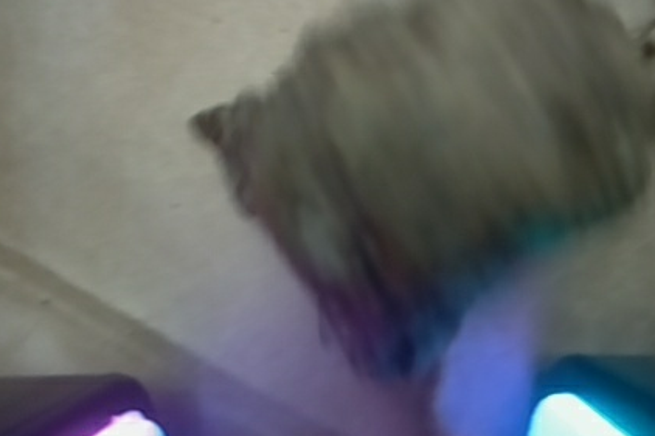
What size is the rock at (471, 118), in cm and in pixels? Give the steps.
Actual size ≈ 5.1 cm
Edges: (288, 260), (611, 11)
Size in pixels = √((611 - 288)² + (260 - 11)²) = 408 px
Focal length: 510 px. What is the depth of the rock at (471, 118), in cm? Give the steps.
Distance = focal length × actual size / size in pixels = 510 × 5.1 / 408 = 6.4 cm
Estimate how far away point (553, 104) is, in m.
0.062
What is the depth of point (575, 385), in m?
0.058
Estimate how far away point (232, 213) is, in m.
0.068
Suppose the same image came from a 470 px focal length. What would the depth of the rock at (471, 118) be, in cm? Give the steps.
Distance = focal length × actual size / size in pixels = 470 × 5.1 / 408 = 5.9 cm
